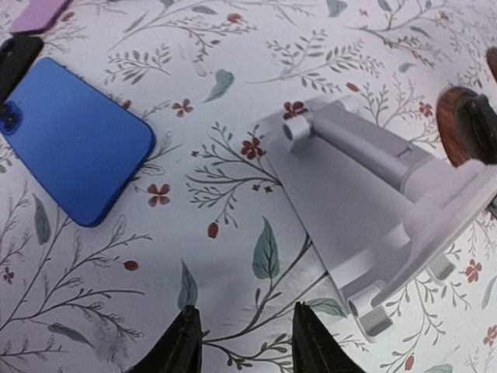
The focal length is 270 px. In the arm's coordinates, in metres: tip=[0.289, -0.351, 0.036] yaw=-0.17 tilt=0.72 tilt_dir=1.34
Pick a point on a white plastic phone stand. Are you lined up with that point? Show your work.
White plastic phone stand: pixel (382, 206)
Where the gripper would land, going straight down: (243, 301)
Error right in the picture ≈ 0.080 m
Error up in the picture ≈ 0.048 m
Picture right, in the arm's axes = (cos(yaw), sin(yaw)) = (cos(-0.17), sin(-0.17)) = (0.986, -0.169)
Picture up, in the arm's axes = (-sin(yaw), cos(yaw)) = (0.169, 0.986)
Move = error right × picture right + error up × picture up = 0.080 × (0.986, -0.169) + 0.048 × (0.169, 0.986) = (0.087, 0.034) m
New position = tip + move = (0.289, -0.351) + (0.087, 0.034) = (0.376, -0.317) m
Distance to move = √(0.087² + 0.034²) = 0.093 m
Lined up (within 0.02 m)? 0.093 ≥ 0.02, so no
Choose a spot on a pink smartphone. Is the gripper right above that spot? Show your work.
Pink smartphone: pixel (40, 22)
Where the gripper would land, going straight down: (243, 301)
Error right in the picture ≈ -0.199 m
Error up in the picture ≈ 0.220 m
Picture right, in the arm's axes = (cos(yaw), sin(yaw)) = (cos(-0.17), sin(-0.17)) = (0.986, -0.169)
Picture up, in the arm's axes = (-sin(yaw), cos(yaw)) = (0.169, 0.986)
Move = error right × picture right + error up × picture up = -0.199 × (0.986, -0.169) + 0.220 × (0.169, 0.986) = (-0.159, 0.251) m
New position = tip + move = (0.289, -0.351) + (-0.159, 0.251) = (0.130, -0.100) m
Distance to move = √((-0.159)² + 0.251²) = 0.297 m
Lined up (within 0.02 m)? 0.297 ≥ 0.02, so no
